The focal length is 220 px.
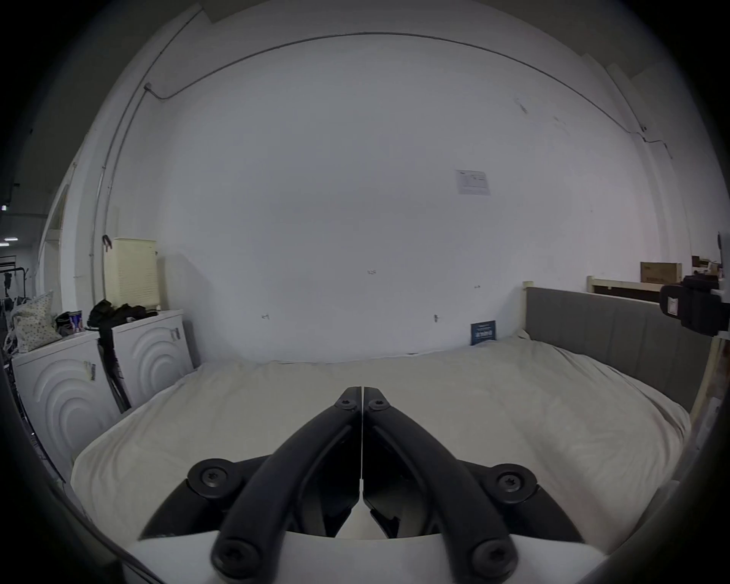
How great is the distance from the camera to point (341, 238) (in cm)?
114.5

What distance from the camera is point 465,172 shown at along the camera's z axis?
43.19 inches

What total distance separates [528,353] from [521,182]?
1109 millimetres

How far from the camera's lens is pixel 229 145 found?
1076 millimetres

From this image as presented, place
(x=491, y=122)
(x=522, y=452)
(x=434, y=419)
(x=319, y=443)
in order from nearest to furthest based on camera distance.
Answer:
(x=319, y=443)
(x=522, y=452)
(x=434, y=419)
(x=491, y=122)

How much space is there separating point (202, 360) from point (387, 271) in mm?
1425

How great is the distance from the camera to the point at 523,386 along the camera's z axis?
603mm

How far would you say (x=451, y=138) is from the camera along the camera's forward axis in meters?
1.073

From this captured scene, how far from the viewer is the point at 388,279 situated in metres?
1.161

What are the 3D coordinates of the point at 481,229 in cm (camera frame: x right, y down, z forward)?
(68.7, -37.9, 112.8)

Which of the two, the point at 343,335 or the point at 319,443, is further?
the point at 343,335

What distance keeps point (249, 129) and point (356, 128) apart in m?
0.746

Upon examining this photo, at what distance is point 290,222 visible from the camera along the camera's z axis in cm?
113.8

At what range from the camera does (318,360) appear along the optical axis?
1203 mm

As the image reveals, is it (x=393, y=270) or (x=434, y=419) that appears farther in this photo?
(x=393, y=270)

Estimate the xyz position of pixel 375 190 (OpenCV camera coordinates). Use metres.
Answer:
(0.056, -0.573, 1.117)

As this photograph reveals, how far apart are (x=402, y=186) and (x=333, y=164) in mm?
414

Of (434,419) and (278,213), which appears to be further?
(278,213)

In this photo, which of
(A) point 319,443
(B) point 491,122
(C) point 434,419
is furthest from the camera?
(B) point 491,122

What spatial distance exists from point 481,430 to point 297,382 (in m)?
0.747

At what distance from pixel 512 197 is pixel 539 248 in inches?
15.45

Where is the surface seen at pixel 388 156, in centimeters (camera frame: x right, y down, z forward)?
(13.1, -79.8, 109.4)

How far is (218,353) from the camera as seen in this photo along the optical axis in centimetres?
121.7
